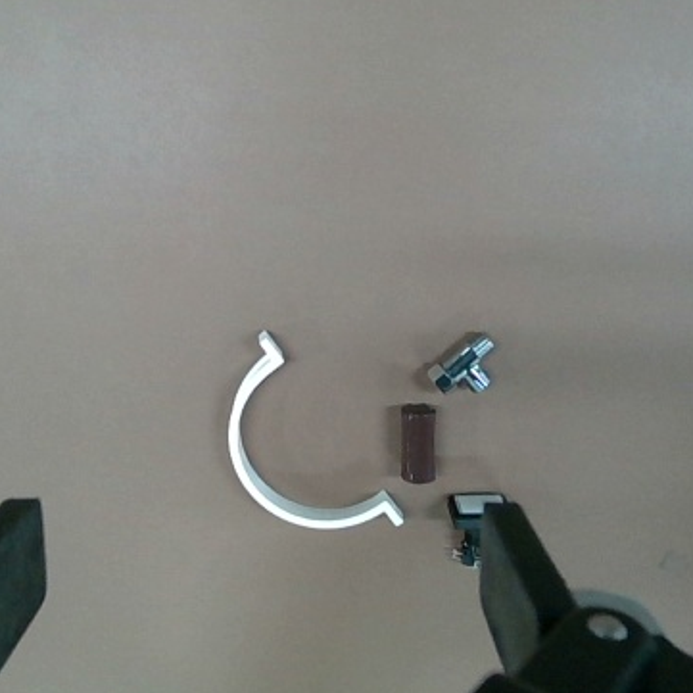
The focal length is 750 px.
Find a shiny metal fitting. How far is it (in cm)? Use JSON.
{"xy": [463, 365], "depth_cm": 62.1}
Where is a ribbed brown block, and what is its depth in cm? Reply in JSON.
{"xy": [415, 444], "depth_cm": 62.0}
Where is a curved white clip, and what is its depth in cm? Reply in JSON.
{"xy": [258, 484], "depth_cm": 63.5}
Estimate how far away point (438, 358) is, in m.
0.634
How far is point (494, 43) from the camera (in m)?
0.602
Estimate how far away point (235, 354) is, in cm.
63.2
